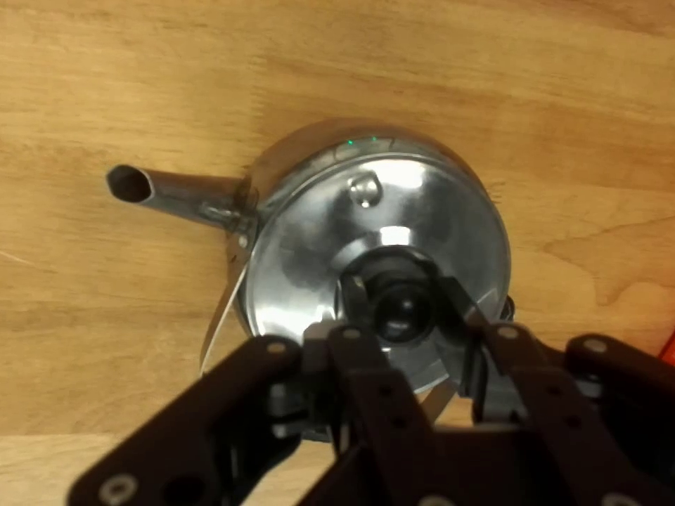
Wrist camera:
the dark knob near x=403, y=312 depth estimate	162 millimetres
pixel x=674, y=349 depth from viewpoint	332 millimetres
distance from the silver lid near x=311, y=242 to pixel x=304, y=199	14 millimetres
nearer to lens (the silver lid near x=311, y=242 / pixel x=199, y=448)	pixel x=199, y=448
